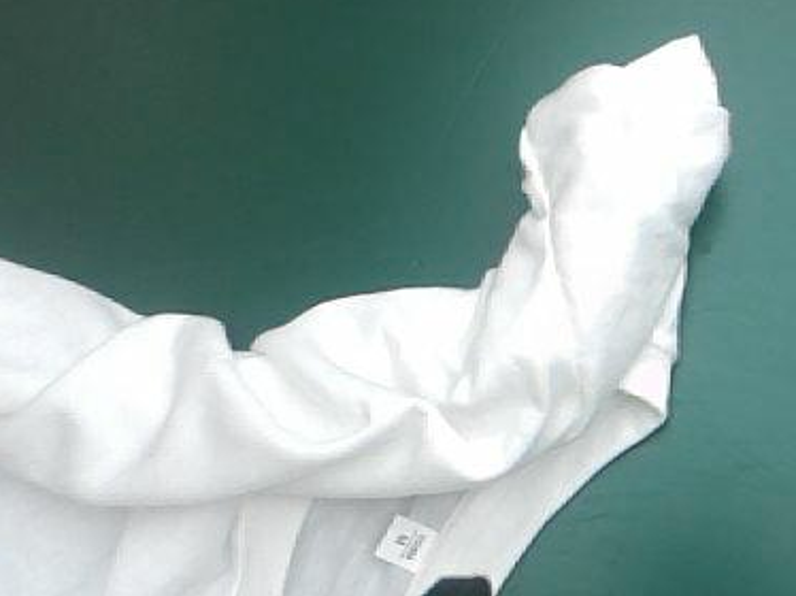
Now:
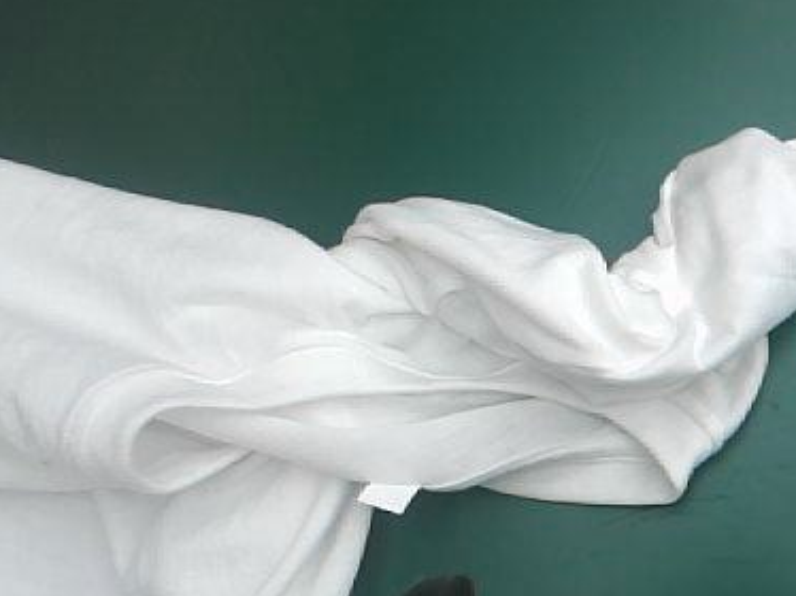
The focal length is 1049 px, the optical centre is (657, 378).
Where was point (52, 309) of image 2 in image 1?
out of view
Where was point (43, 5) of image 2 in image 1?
out of view
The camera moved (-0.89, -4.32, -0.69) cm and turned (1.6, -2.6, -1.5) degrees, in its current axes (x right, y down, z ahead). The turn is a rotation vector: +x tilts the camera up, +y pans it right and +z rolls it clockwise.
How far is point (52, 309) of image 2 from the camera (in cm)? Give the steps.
Same point in image 1: out of view, so can't triangulate
Depth by eye ~ 38.8 cm
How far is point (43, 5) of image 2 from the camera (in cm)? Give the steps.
Same point in image 1: out of view, so can't triangulate
Depth by eye ~ 42.6 cm
